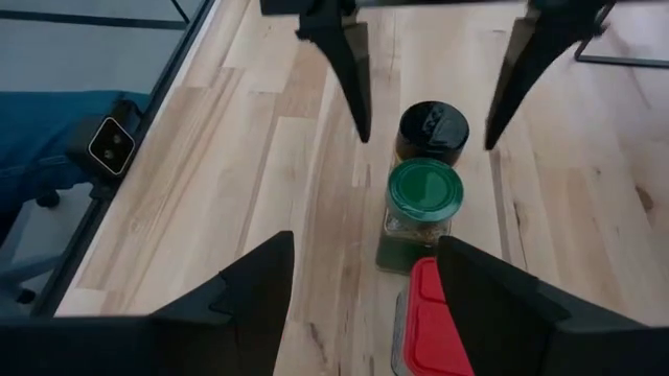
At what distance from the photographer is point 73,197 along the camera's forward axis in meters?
1.171

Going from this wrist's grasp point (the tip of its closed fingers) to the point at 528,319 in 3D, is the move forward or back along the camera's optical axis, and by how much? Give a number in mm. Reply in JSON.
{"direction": "back", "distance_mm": 45}

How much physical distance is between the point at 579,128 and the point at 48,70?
6.966ft

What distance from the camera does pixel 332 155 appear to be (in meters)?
0.347

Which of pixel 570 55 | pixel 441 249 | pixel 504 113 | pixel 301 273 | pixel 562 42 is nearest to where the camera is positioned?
pixel 441 249

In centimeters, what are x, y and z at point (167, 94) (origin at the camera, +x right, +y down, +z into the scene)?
(-19.9, -11.4, 39.8)

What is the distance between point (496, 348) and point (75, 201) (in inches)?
56.60

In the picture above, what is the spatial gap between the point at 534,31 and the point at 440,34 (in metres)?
0.319

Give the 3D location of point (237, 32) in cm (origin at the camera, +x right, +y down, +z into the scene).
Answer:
(-13.3, -21.4, 45.5)

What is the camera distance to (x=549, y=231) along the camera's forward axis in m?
0.298

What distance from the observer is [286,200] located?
32.2cm

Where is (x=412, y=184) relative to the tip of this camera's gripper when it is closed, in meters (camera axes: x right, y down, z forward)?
(0.035, -0.023, 0.093)

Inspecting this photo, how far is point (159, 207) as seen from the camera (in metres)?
0.322

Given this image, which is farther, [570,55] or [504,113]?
[570,55]

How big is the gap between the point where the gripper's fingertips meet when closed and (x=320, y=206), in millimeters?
210

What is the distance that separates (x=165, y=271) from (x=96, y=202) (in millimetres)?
109

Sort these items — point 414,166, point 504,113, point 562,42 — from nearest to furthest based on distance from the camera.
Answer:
point 562,42
point 504,113
point 414,166

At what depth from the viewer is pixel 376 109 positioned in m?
0.378

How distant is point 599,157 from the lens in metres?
0.337

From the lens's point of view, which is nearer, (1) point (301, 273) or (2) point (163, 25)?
(1) point (301, 273)

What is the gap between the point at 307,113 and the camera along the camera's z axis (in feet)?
1.237

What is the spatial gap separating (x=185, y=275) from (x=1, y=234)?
1.986 feet

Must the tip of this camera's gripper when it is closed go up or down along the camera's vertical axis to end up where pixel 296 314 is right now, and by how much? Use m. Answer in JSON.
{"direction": "down", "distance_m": 0.080}

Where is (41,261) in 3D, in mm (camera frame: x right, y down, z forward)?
(-845, 202, 960)

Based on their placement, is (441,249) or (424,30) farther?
(424,30)

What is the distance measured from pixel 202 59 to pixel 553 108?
42.2 centimetres

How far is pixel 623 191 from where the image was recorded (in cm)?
31.6
